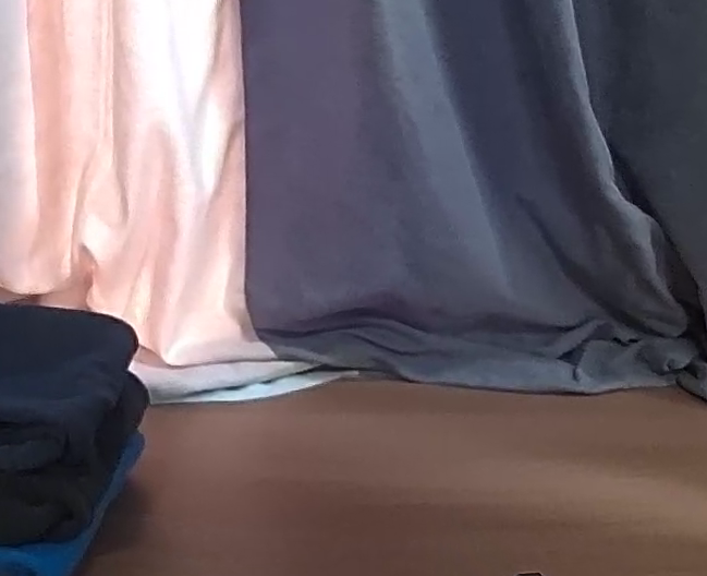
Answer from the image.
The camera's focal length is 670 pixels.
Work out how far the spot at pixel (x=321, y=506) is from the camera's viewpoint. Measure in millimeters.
526 mm
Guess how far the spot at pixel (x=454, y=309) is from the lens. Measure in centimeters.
70 cm
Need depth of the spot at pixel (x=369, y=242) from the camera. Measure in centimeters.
65 cm
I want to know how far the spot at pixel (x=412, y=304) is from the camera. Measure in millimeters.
699 mm
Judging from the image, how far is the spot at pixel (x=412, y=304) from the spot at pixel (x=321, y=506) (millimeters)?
250 mm
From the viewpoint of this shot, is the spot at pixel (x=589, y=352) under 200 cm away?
yep
